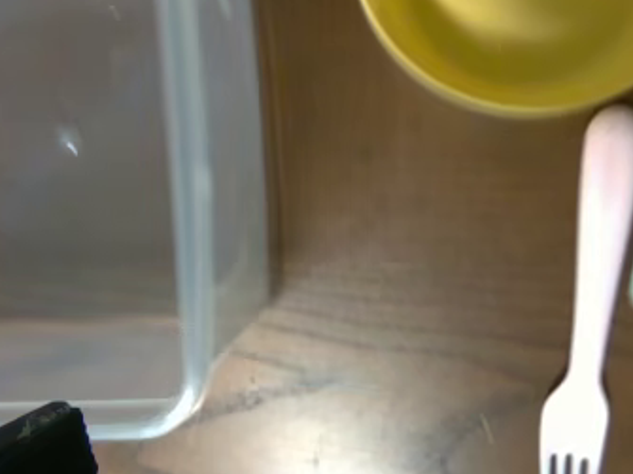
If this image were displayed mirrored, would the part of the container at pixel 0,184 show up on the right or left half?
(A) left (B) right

B

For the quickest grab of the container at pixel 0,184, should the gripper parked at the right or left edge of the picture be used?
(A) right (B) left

B

